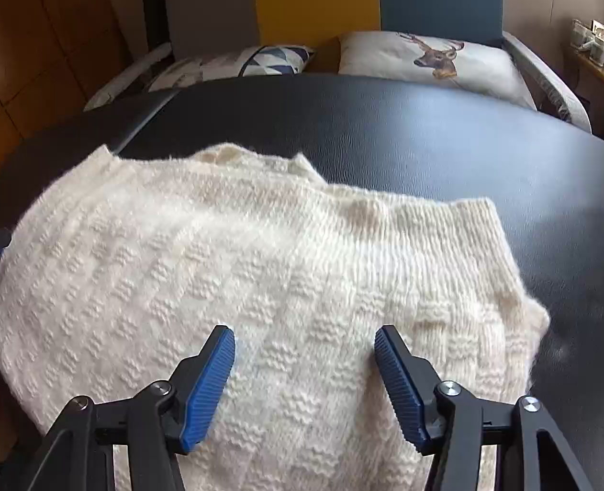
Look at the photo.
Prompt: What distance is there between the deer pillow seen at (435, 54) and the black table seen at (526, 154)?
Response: 46.9 centimetres

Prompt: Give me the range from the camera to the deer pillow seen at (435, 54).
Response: 53.9 centimetres

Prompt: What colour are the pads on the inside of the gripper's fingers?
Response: Blue

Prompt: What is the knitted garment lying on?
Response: The knitted garment is lying on a black table.

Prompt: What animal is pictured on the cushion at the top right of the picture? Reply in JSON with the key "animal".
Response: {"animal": "deer"}

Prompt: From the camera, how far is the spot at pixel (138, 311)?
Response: 13.8 centimetres

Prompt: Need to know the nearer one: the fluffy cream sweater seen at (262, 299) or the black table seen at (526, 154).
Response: the fluffy cream sweater

